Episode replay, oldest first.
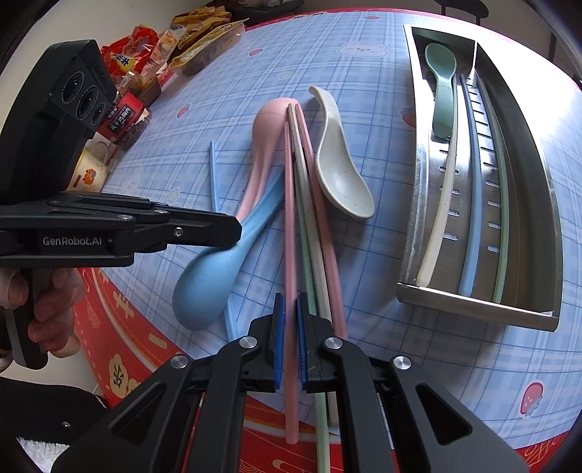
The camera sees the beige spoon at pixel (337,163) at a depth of 13.4 cm.
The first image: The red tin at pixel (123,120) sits 27.7 cm from the camera.
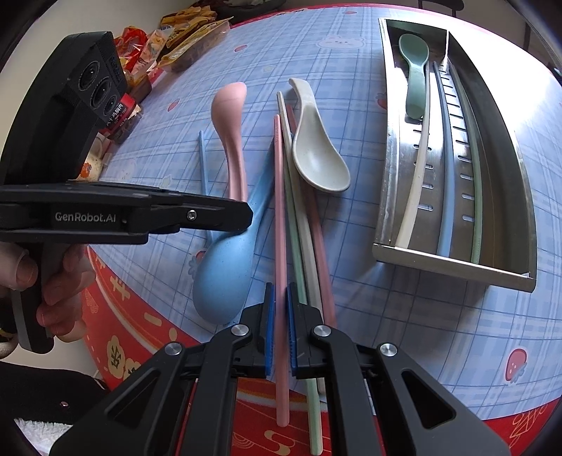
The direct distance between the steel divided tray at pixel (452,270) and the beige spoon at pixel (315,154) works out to 10.7 cm.
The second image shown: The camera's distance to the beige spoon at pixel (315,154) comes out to 13.5 cm.
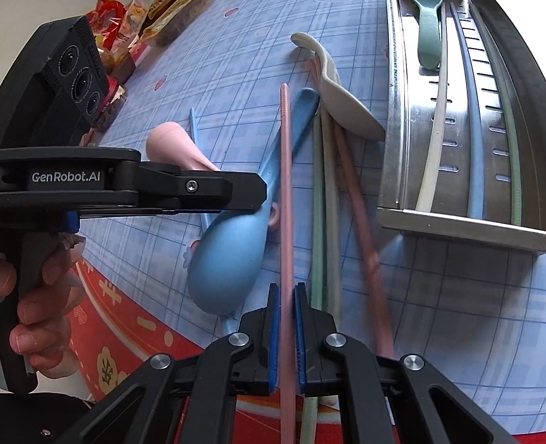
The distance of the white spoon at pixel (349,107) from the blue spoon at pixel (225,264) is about 10.4 cm.
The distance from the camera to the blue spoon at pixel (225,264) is 12.2 cm.
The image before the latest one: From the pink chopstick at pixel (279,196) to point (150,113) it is 37.1 cm.
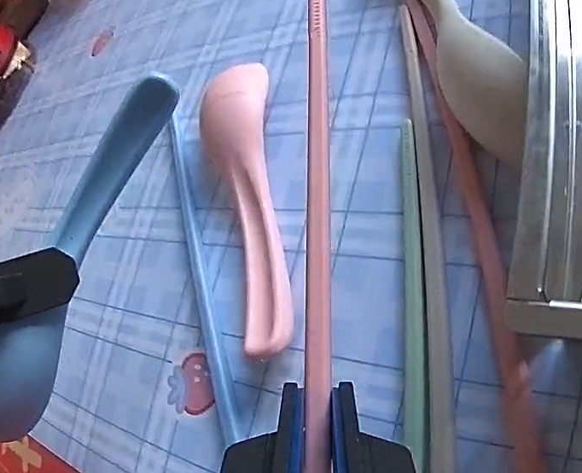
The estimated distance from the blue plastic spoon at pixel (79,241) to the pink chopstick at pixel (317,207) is 8.3 cm.
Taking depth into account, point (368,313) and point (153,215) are 12.5 cm apart.
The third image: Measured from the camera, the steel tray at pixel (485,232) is 6.2 cm away.
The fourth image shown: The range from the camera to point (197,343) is 19.9 cm.
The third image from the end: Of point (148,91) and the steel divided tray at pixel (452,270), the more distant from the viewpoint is point (148,91).
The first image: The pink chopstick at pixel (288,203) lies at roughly 13.8 cm from the camera.
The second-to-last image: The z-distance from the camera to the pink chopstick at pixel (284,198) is 13.6 cm.
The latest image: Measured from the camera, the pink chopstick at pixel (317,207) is 14.1 cm away.
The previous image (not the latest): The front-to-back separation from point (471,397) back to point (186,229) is 11.4 cm.
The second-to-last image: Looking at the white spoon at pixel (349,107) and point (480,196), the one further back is the white spoon at pixel (349,107).
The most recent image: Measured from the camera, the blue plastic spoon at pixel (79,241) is 16.8 cm away.
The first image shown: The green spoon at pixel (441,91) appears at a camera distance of 11.6 cm.
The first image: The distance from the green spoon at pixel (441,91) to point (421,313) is 16.8 cm.
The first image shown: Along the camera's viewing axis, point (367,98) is 16.1 cm out.
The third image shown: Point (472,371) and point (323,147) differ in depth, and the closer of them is point (472,371).
